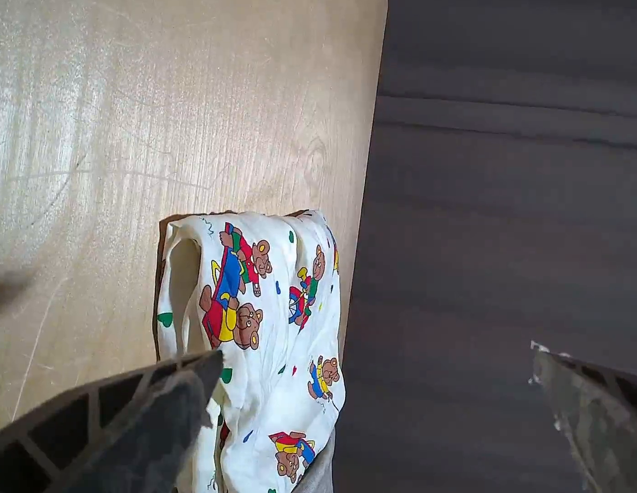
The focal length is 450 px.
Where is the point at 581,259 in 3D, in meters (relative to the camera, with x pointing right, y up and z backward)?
(0.609, -0.032, -0.949)

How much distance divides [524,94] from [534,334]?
57.8cm

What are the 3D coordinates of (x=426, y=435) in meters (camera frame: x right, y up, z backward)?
(0.265, -0.485, -1.088)

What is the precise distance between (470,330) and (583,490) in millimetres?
492

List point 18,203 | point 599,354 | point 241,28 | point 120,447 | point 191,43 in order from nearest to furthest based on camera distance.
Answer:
1. point 120,447
2. point 18,203
3. point 191,43
4. point 241,28
5. point 599,354

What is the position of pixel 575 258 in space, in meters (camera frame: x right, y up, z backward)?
(0.596, -0.029, -0.954)

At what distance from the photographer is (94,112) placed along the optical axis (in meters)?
0.209

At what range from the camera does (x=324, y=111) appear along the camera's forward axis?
1.492 feet

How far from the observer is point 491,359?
1.024 meters

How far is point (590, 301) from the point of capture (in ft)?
3.096

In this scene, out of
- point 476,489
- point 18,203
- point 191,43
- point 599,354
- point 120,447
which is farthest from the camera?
point 476,489

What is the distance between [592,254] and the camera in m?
0.940

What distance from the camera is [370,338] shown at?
1.135m

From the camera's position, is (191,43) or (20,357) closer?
(20,357)

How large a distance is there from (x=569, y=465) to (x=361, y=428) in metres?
0.533

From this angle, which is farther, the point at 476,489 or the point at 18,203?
the point at 476,489

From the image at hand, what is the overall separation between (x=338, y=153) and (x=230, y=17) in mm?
243

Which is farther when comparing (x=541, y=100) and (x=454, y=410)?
(x=454, y=410)

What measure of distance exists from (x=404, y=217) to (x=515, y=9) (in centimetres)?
57.7

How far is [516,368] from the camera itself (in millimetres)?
1005

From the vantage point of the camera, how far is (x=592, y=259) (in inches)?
37.02

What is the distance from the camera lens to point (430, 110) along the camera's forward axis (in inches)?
41.65

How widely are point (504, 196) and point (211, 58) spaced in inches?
34.94
